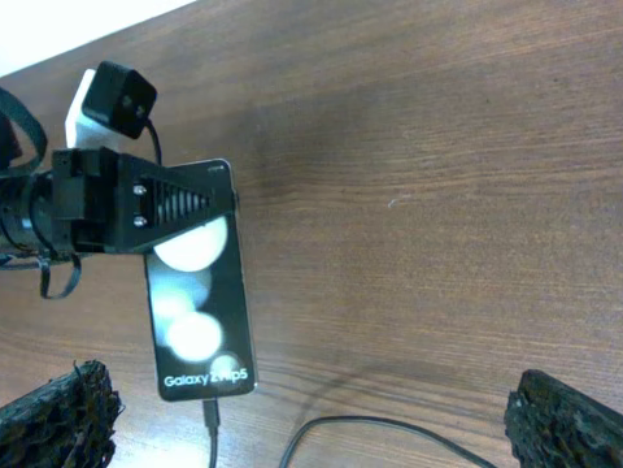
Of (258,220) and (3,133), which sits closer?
(3,133)

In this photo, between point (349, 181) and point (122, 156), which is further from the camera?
point (349, 181)

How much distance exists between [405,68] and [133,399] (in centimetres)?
41.8

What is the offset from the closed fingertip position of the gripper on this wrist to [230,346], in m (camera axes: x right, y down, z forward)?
(-0.061, 0.048, 0.217)

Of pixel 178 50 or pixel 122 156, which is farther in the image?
pixel 178 50

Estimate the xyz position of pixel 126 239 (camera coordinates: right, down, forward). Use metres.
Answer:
(-0.121, 0.004, 0.277)

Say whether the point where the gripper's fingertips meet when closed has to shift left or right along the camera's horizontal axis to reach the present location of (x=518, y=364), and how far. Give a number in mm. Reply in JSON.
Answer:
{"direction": "right", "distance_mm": 135}

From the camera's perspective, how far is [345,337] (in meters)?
0.335

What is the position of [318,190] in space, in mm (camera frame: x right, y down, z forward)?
(6, -38, 367)

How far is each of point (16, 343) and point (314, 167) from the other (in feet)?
1.597

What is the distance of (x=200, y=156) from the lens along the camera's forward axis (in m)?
0.444

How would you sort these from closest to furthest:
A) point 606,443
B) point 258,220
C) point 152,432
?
point 606,443
point 258,220
point 152,432

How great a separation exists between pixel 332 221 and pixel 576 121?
18.9 cm

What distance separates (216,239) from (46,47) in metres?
0.501

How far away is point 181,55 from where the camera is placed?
48.4 centimetres

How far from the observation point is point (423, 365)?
0.993 feet

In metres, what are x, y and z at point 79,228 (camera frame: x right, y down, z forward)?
(-0.148, -0.004, 0.270)

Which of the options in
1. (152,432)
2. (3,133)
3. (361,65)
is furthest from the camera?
(152,432)

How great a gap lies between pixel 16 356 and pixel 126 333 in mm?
221

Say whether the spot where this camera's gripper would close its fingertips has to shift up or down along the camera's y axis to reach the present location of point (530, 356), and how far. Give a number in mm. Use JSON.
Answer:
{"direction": "down", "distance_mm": 45}

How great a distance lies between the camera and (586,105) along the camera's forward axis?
275 millimetres

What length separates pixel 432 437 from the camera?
0.961 feet

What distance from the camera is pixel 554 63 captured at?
288mm

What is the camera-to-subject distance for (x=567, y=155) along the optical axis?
277 millimetres

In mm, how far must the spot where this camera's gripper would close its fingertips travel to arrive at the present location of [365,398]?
246

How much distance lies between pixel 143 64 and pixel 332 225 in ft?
1.119

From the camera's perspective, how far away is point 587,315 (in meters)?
0.259
